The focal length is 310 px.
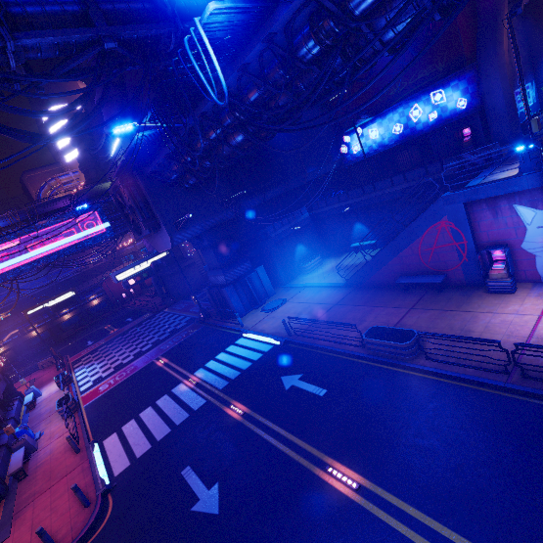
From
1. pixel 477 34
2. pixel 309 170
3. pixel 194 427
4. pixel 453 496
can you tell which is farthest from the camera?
pixel 309 170

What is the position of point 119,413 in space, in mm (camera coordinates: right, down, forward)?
(-9150, 8558, 18495)

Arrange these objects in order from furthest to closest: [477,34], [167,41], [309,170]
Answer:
[309,170]
[477,34]
[167,41]

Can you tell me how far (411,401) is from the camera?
418 inches

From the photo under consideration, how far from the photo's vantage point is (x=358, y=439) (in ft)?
32.9

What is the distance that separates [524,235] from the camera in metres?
13.1

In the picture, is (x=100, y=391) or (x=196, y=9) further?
(x=100, y=391)

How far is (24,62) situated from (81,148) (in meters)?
34.1

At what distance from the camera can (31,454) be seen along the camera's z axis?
17.8m

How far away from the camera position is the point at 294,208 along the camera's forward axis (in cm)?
3130

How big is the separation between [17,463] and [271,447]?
48.0 ft

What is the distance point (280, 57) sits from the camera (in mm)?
10064

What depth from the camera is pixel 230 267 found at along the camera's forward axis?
24974mm

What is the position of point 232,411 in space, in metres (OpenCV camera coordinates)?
(-1.81, 6.41, 14.15)

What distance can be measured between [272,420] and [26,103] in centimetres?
10015

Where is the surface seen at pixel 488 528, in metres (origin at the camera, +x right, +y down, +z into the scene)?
(4.62, 5.49, 6.68)

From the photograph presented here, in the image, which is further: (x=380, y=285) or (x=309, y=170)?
(x=309, y=170)

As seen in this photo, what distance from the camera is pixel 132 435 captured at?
15.6 metres

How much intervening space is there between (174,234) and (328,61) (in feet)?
48.6

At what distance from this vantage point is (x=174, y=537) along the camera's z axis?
30.9 ft

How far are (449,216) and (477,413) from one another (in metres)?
8.78

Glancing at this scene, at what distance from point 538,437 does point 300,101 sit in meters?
12.5

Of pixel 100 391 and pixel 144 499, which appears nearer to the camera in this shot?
pixel 144 499
